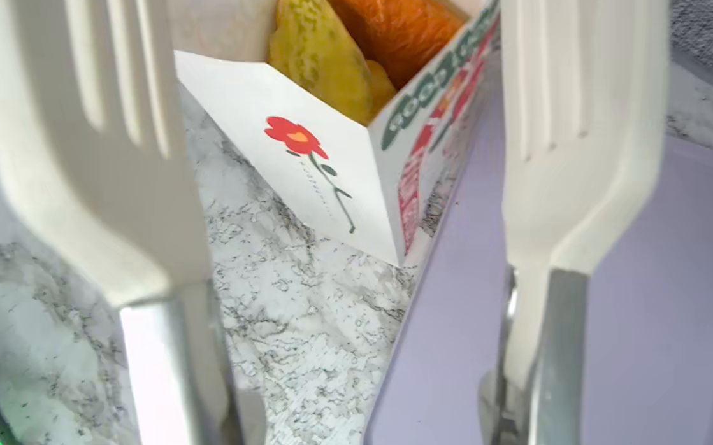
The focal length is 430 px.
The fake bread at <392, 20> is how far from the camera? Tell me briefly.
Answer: Estimated at 316 mm.
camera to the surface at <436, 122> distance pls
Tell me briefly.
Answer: 221 mm or so.
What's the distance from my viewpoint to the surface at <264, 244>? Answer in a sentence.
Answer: I'd estimate 449 mm.
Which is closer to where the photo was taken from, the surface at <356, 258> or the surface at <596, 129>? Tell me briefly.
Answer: Should be the surface at <596, 129>.
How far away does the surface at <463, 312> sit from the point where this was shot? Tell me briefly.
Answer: Around 399 mm.
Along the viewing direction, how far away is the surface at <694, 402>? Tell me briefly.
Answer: Depth: 350 mm.
